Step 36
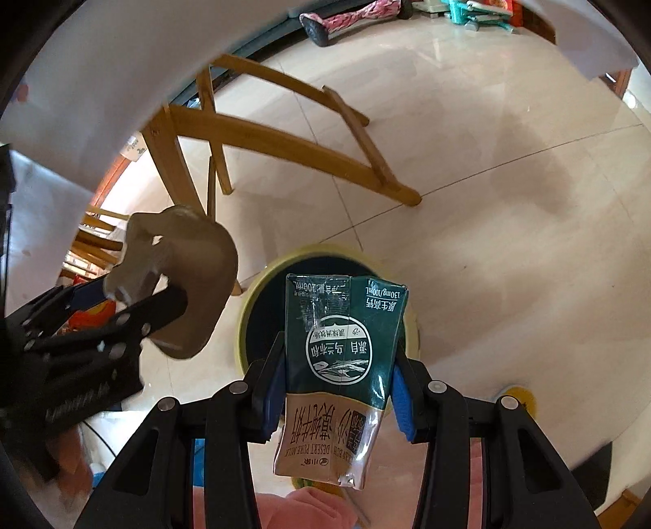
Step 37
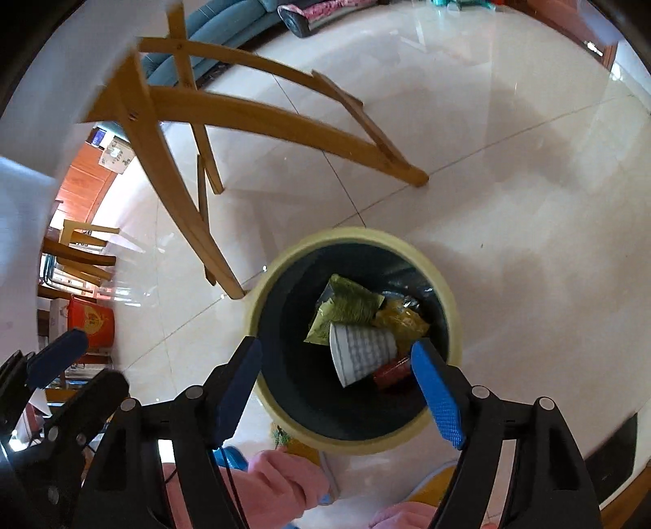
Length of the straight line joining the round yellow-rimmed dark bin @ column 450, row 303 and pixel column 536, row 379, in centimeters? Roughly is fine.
33
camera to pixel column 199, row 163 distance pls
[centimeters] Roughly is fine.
54
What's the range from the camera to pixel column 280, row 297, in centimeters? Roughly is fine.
33
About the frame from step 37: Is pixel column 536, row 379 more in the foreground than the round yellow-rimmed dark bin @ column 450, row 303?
nope
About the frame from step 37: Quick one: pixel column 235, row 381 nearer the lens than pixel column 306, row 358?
yep
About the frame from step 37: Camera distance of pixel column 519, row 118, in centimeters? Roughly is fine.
42
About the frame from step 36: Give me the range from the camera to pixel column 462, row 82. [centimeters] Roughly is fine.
57
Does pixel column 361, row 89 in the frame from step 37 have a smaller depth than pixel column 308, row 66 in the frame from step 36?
yep
